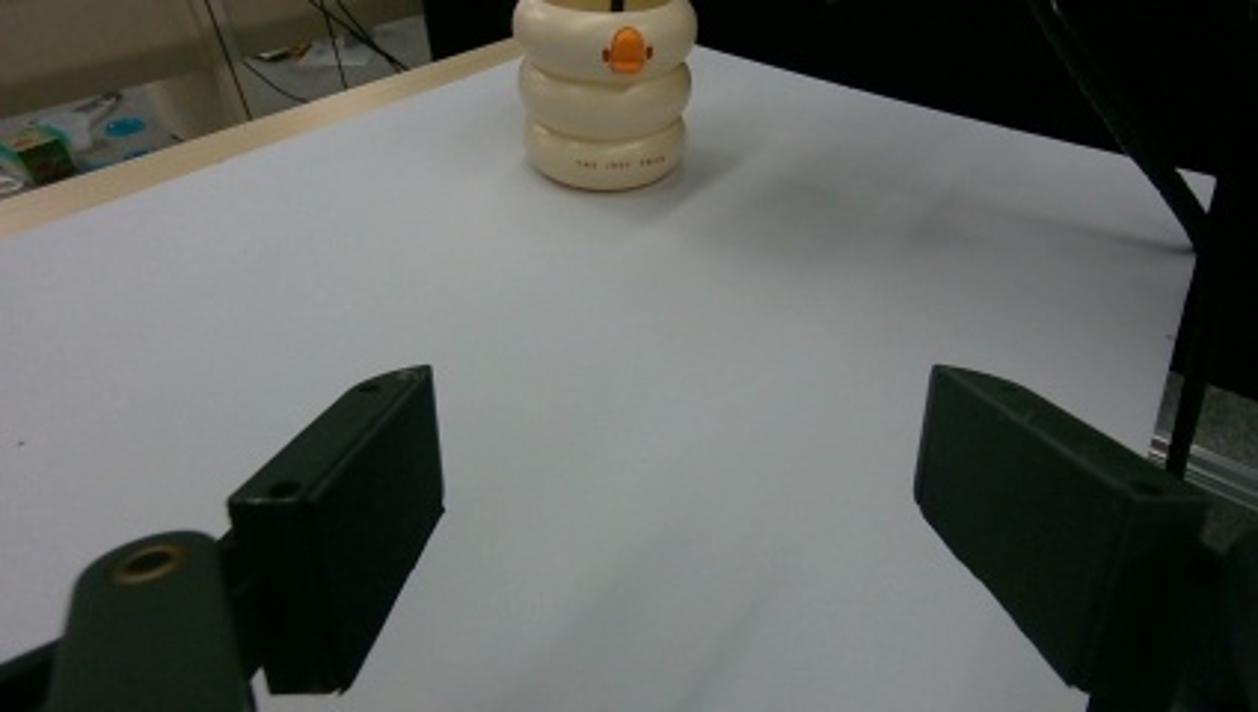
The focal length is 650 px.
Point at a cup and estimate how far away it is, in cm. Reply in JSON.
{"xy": [603, 93], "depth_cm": 34.6}
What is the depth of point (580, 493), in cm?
23.3
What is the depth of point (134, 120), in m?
1.948
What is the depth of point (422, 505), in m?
0.093
